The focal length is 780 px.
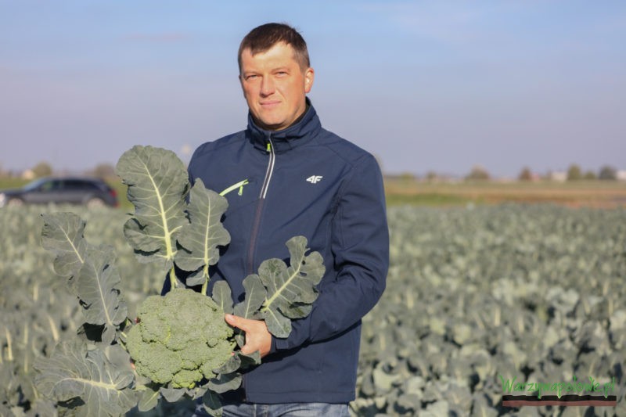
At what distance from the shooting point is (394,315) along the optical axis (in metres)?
7.17

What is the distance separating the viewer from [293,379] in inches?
105

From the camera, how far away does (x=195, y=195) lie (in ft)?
8.68

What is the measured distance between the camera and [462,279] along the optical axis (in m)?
11.1

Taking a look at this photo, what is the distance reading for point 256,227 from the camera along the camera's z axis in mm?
2709

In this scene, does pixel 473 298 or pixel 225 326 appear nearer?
pixel 225 326

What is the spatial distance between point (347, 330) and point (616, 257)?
12135 mm

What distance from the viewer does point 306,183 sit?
2.73m

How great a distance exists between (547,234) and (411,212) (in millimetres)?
6866

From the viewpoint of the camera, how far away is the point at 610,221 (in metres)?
21.7

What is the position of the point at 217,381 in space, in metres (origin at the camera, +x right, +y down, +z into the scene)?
(-0.31, 0.57, 2.56)

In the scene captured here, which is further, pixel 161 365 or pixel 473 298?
pixel 473 298

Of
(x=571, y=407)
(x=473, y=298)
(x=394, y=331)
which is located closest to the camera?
(x=571, y=407)

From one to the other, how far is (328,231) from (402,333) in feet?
12.1

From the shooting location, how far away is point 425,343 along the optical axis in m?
5.93

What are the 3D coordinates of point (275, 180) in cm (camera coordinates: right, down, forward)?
(-13, -10, 277)

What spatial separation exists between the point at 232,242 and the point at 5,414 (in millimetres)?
2509

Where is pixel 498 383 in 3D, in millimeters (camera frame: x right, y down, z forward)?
(1191, 1128, 5043)

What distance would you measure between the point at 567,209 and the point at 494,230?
10.1 m

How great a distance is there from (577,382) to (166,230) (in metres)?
3.06

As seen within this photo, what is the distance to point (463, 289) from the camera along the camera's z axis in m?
8.86

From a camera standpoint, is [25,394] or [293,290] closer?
[293,290]

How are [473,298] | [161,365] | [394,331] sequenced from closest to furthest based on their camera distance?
[161,365]
[394,331]
[473,298]
